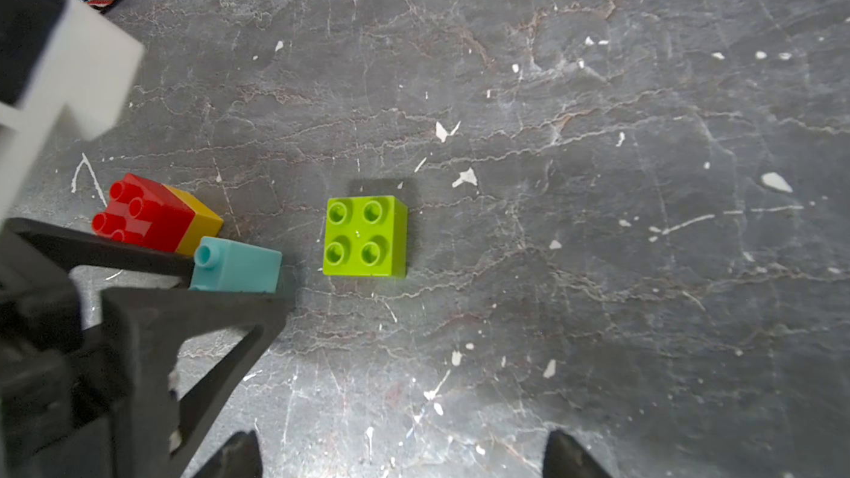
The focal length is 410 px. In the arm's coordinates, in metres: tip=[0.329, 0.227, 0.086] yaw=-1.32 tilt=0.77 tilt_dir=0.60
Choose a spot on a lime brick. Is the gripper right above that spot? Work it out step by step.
Lime brick: at (366, 235)
Going straight down, the gripper lands at: (465, 400)
Gap right in the picture: about -0.036 m
Gap up in the picture: about 0.061 m
Picture right, in the arm's axes = (cos(yaw), sin(yaw)) = (cos(-1.32), sin(-1.32)) = (0.248, -0.969)
Picture up, in the arm's axes = (-sin(yaw), cos(yaw)) = (0.969, 0.248)
Move = gap right * picture right + gap up * picture up = -0.036 * (0.248, -0.969) + 0.061 * (0.969, 0.248) = (0.050, 0.050) m
Goal = tip + move = (0.329, 0.227) + (0.050, 0.050) = (0.379, 0.277) m
Distance to move = sqrt(0.050^2 + 0.050^2) = 0.071 m
Lined up (within 0.02 m)? 0.071 >= 0.02, so no
